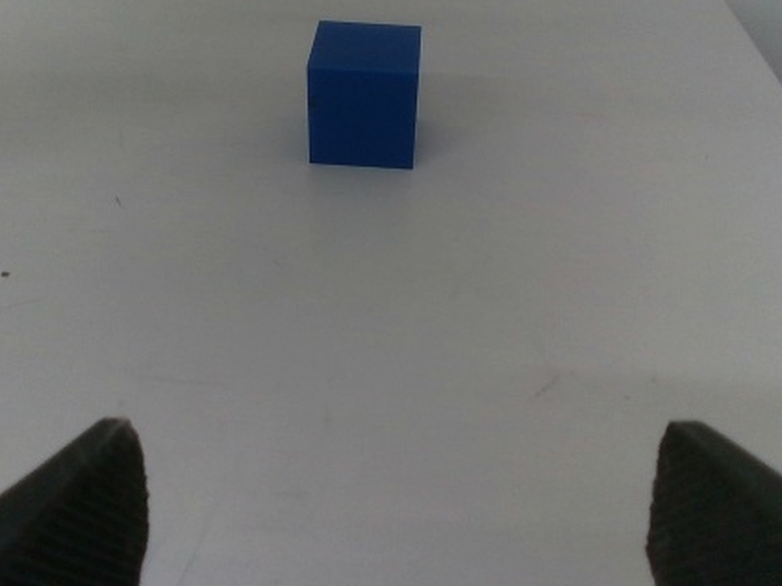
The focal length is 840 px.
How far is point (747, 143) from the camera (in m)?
0.449
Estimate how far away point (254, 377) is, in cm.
30.6
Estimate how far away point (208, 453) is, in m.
0.280
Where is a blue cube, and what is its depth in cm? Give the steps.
Position in the image: (365, 56)
Endpoints: (357, 165), (366, 25)
Apparent size = √((366 - 357)² + (165 - 25)²) = 140 px
Actual size ≈ 7.1 cm
Distance from the camera = focal length · actual size / apparent size = 840 · 7.1 / 140 = 42.6 cm
